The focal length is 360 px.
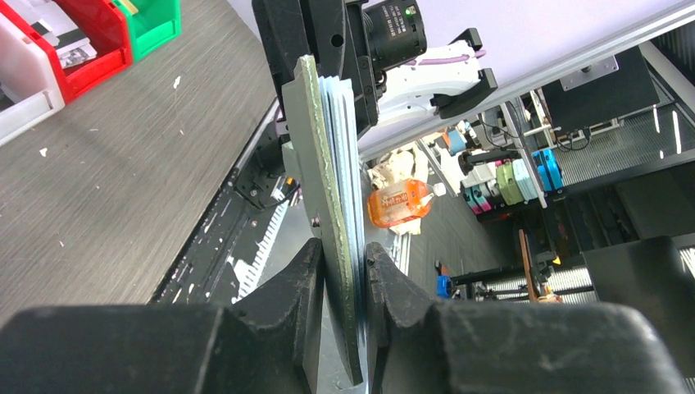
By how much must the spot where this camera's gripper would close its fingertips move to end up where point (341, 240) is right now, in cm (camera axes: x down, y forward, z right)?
(-0.5, -4.2, 0.1)

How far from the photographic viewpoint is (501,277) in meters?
3.766

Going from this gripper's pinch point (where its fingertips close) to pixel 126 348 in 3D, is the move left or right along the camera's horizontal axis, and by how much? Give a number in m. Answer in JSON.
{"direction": "left", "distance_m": 0.017}

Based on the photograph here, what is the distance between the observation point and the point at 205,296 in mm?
497

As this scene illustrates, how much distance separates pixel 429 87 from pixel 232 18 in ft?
1.663

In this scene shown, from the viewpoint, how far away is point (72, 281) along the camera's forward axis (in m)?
0.379

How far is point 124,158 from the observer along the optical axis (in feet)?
1.524

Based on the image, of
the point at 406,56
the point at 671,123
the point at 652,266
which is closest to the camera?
the point at 406,56

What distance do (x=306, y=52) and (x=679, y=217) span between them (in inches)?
224.07

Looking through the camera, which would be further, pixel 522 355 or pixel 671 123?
pixel 671 123

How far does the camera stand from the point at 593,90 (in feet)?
2.786

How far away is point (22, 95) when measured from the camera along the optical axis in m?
0.380

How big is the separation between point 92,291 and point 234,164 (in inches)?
11.68

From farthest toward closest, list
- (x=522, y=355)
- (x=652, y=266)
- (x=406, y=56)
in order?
(x=652, y=266) > (x=406, y=56) > (x=522, y=355)

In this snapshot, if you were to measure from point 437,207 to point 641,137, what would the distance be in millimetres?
3082

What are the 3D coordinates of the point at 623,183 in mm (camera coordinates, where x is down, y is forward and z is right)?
(-215, 4758, 3750)

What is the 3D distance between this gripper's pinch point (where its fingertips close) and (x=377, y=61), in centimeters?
22.4

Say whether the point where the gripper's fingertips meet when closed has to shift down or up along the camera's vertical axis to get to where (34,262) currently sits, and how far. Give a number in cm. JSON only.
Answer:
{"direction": "down", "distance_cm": 4.6}

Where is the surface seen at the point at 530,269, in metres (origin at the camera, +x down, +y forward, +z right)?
(0.609, 3.057, 1.593)

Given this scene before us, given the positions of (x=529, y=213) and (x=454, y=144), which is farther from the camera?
(x=529, y=213)

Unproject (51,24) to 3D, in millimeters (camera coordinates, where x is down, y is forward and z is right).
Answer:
(-207, 415, -350)

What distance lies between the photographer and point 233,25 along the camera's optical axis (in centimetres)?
73.5

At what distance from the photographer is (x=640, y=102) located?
804 mm

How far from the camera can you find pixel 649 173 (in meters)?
4.568

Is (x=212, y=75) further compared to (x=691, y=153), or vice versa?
(x=691, y=153)

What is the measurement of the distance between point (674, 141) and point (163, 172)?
603.3 centimetres

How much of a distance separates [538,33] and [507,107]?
0.880 feet
